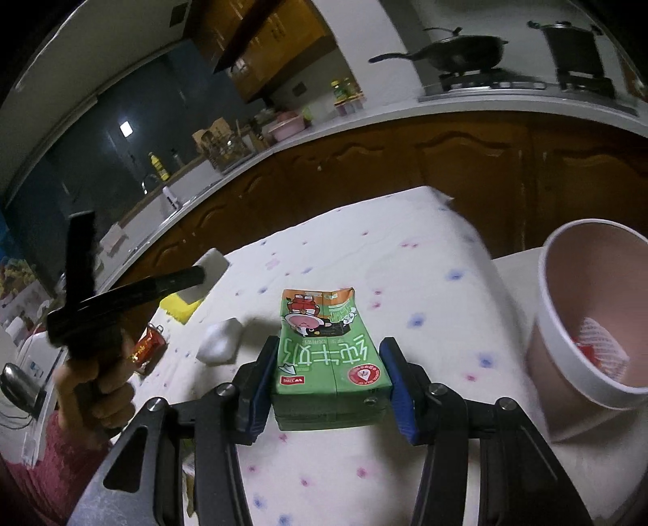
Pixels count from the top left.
Camera-to-point at column 461, row 205 range? Tell me briefly.
71.5 cm, roughly.
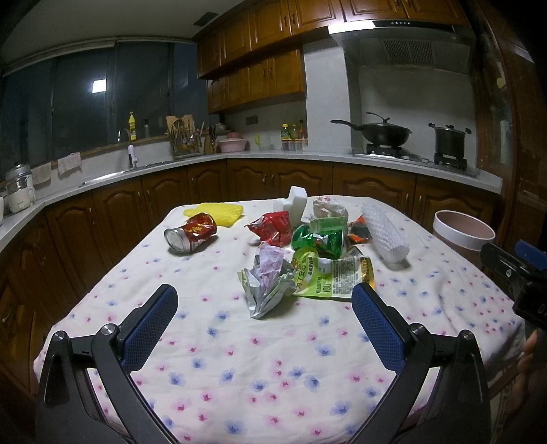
Camera-to-point at column 393, row 195 range? Tell me briefly.
89.1 cm, roughly.
